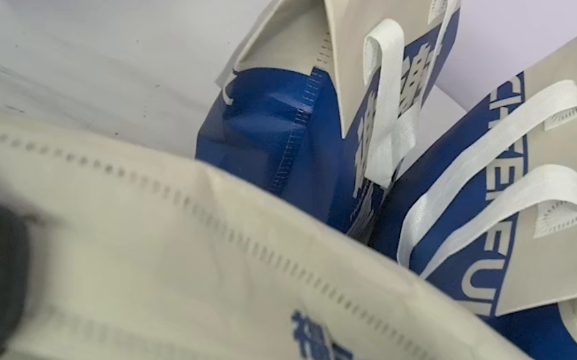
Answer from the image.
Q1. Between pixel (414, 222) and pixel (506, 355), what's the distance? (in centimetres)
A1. ~22.5 cm

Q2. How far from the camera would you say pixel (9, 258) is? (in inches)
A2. ~2.5 in

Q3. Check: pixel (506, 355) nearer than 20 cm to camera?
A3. yes

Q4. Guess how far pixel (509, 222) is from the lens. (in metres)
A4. ~0.241 m

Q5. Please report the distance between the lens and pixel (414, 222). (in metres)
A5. ~0.315 m

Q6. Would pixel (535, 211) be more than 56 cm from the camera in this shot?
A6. no

